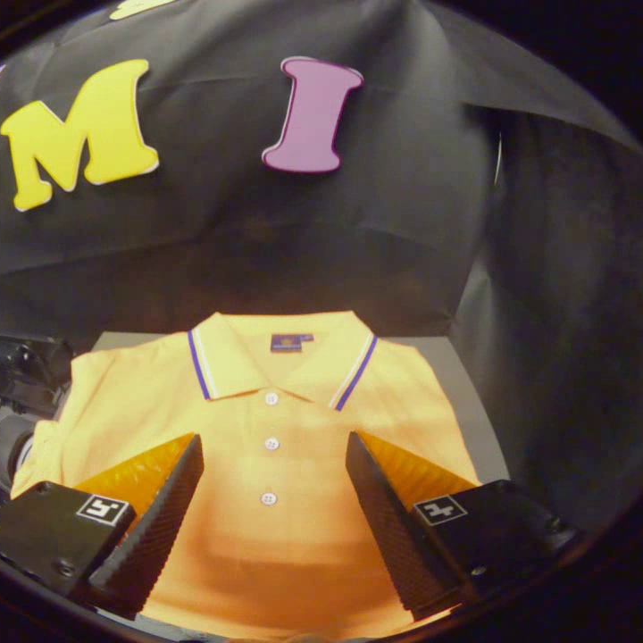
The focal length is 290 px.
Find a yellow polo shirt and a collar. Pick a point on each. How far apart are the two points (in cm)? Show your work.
Yellow polo shirt: at (143, 396), depth ≈ 19.1 cm
Collar: at (321, 380), depth ≈ 18.9 cm
Offset in the image plane ≈ 13.1 cm
Depth offset = 19.1 − 18.9 = 0.2 cm
Total distance = √(offset in the image plane² + depth offset²) = √(13.1² + 0.2²) = 13.1 cm
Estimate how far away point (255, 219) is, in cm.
52.8
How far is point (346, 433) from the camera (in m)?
0.159
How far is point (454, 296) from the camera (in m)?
0.501
